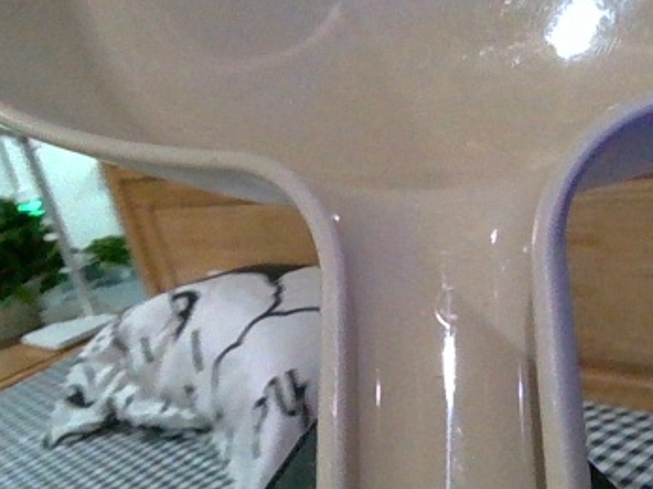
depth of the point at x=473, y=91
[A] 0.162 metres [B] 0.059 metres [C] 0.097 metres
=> [A]
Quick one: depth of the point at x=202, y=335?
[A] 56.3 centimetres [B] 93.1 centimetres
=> [B]
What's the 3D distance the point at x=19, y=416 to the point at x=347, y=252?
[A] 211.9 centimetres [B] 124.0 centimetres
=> [B]
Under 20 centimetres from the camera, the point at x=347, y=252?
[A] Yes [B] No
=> [A]
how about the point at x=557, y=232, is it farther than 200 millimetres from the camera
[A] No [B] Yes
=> [A]
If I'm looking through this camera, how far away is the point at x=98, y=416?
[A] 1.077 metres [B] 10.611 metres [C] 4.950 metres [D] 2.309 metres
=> [A]
